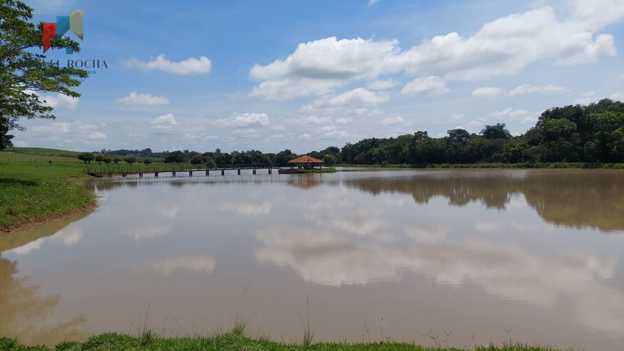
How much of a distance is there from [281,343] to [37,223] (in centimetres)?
1352

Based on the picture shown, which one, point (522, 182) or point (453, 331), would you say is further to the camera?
point (522, 182)

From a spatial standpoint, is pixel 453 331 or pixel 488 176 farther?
pixel 488 176

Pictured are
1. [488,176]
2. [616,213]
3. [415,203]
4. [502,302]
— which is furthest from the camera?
[488,176]

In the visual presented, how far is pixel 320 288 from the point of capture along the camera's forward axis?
680 cm

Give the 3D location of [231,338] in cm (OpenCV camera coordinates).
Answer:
(-102, 206, 441)

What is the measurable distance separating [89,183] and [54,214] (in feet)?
84.4

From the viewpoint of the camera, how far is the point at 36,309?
19.6ft

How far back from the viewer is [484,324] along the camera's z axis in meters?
5.31

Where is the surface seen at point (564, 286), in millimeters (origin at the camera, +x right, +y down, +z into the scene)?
(4804, 2122, 6652)

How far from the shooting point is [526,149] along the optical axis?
198ft

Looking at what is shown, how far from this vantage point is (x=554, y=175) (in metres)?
38.9

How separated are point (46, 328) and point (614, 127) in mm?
62271

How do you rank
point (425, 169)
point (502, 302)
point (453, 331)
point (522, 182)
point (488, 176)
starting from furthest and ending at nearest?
1. point (425, 169)
2. point (488, 176)
3. point (522, 182)
4. point (502, 302)
5. point (453, 331)

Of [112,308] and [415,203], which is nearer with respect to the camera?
[112,308]

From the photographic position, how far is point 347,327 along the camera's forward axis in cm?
532

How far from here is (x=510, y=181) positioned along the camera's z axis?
1251 inches

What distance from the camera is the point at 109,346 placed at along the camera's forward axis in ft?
13.7

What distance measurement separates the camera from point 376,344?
4324 mm

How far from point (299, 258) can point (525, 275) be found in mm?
5018

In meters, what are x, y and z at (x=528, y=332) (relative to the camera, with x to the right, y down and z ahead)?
(3.11, 2.26, 5.02)

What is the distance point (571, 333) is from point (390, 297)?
2.66 m

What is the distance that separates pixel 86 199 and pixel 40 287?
13736 mm
